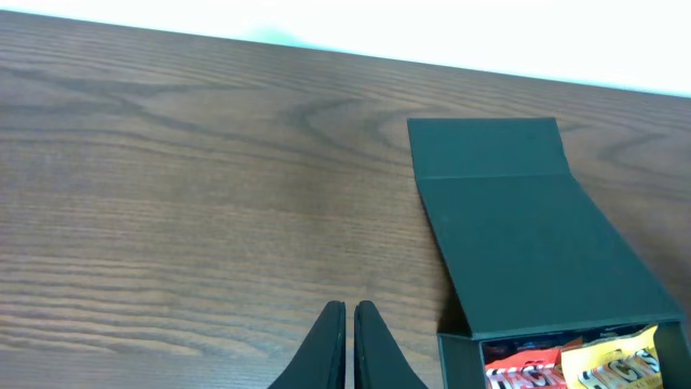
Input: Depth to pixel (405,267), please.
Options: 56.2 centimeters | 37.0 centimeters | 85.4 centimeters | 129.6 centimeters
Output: 37.0 centimeters
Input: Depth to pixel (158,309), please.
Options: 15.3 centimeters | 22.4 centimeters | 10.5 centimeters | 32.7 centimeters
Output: 32.7 centimeters
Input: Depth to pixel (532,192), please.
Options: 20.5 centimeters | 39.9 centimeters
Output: 39.9 centimeters
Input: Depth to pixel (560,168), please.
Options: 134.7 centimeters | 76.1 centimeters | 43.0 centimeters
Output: 43.0 centimeters
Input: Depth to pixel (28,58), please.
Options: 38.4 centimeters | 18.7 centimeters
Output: 38.4 centimeters
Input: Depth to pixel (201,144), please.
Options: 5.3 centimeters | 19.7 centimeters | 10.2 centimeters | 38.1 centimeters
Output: 38.1 centimeters
